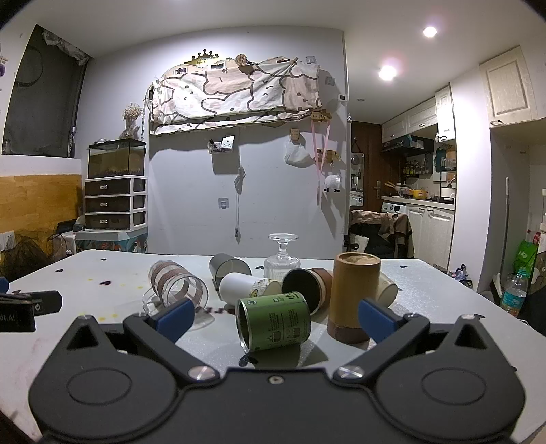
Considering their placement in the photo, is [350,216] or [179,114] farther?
[350,216]

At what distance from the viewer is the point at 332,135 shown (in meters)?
1.24

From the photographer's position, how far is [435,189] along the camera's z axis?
2507 mm

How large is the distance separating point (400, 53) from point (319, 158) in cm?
106.5

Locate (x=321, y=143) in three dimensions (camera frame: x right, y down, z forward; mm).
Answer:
(218, -483, 1241)

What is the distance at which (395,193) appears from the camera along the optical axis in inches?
121.72

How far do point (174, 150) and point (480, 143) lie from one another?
198.1cm

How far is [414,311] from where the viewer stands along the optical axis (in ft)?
1.34

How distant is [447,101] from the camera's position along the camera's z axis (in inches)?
61.19

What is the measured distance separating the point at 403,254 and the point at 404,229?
0.15 metres

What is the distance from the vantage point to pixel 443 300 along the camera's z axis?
0.44m

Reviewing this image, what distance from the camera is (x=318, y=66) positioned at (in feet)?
3.78

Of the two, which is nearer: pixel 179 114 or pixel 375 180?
pixel 179 114

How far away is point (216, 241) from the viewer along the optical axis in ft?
4.44

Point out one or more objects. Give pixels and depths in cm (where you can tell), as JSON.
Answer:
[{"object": "green cup", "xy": [275, 319], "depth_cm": 29.3}, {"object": "white cup", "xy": [247, 287], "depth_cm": 40.1}, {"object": "tan cup", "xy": [355, 297]}, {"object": "glass goblet", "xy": [282, 258]}, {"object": "black-and-brown cup", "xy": [307, 283], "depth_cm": 40.7}, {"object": "grey cup", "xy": [229, 268], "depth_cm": 47.3}]

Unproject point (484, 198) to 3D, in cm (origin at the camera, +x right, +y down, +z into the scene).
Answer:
(139.0, -26.0, 129.1)

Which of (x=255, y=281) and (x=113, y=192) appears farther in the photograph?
(x=113, y=192)

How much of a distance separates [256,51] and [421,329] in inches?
60.49
